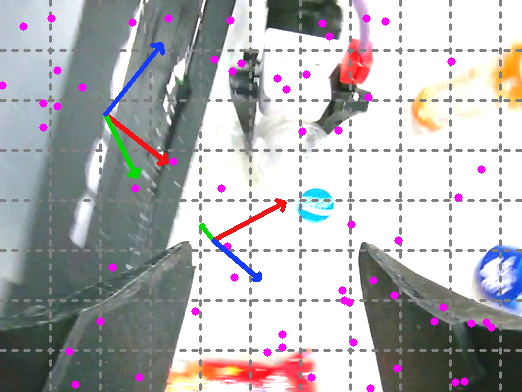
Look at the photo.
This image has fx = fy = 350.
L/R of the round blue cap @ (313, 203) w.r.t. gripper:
right
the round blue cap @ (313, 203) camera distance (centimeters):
20.0
